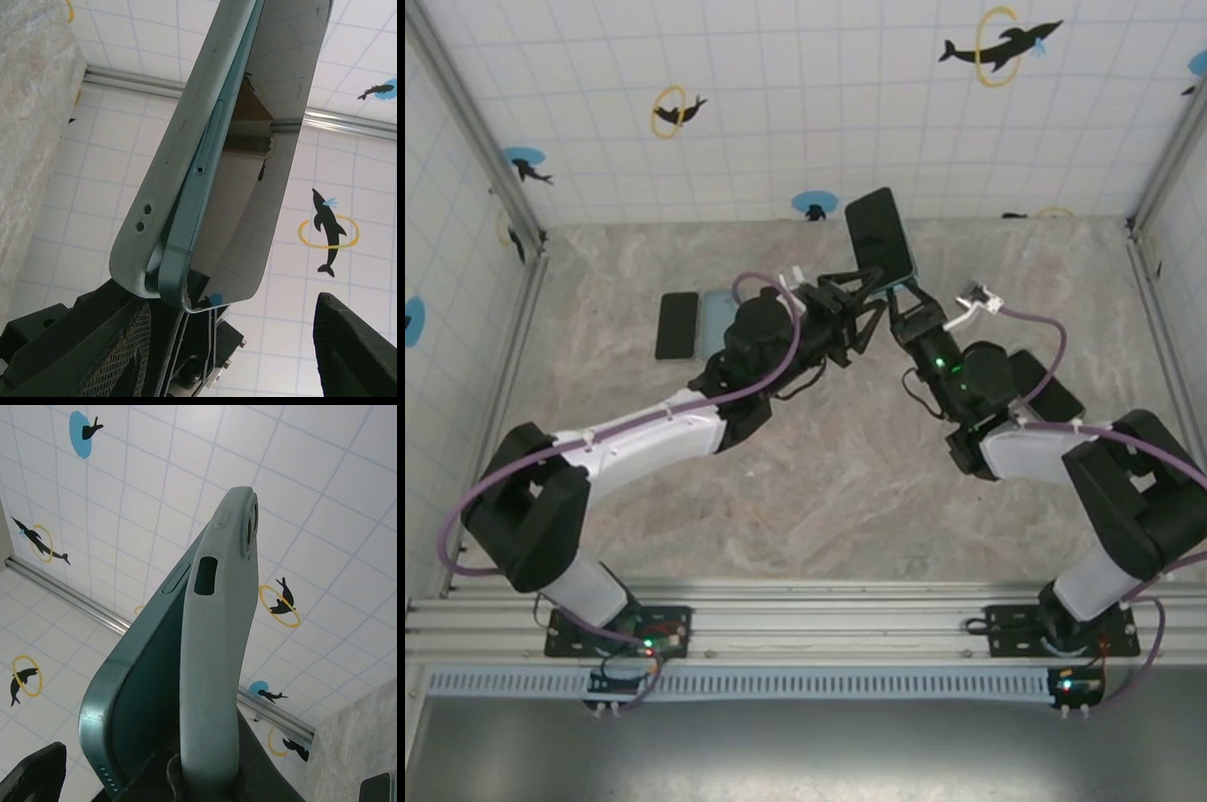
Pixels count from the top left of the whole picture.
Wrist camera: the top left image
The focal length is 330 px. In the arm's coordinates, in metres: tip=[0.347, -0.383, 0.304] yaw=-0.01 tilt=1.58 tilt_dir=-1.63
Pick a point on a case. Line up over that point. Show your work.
Case: at (183, 149)
Spot straight below the gripper: (209, 308)
Gap right in the picture ≈ 0.043 m, after correcting for the viewing angle (in raw pixels, the point is left of the landing spot)
Gap up in the picture ≈ -0.010 m, after correcting for the viewing angle (in raw pixels, the point is above the landing spot)
Picture right, in the arm's axes = (cos(yaw), sin(yaw)) = (cos(-0.01), sin(-0.01)) = (1.000, -0.010)
Picture up, in the arm's axes = (-sin(yaw), cos(yaw)) = (0.010, 1.000)
Move = gap right · picture right + gap up · picture up = 0.043 · (1.000, -0.010) + (-0.010) · (0.010, 1.000) = (0.043, -0.010) m
Target = tip + move = (0.347, -0.383) + (0.043, -0.010) = (0.390, -0.393) m
Length of the move = √(0.043² + (-0.010)²) = 0.044 m
Lined up before the move (within 0.02 m)? 0.044 ≥ 0.02, so no
